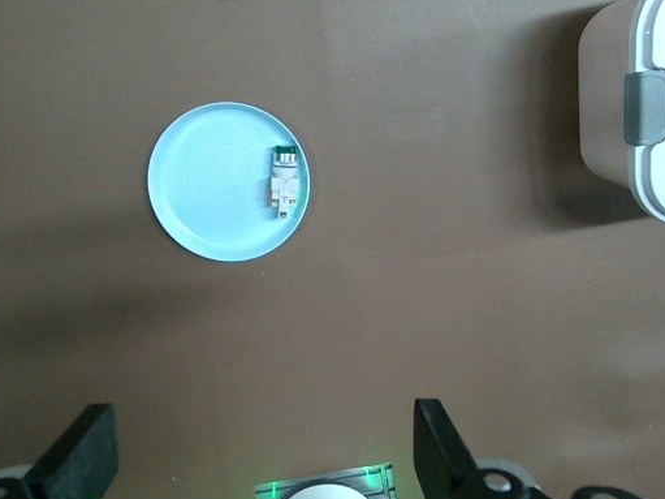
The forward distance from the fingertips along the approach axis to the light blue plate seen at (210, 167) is 42.9 cm.
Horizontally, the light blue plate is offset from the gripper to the left.
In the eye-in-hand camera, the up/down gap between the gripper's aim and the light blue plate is 8.8 cm up.
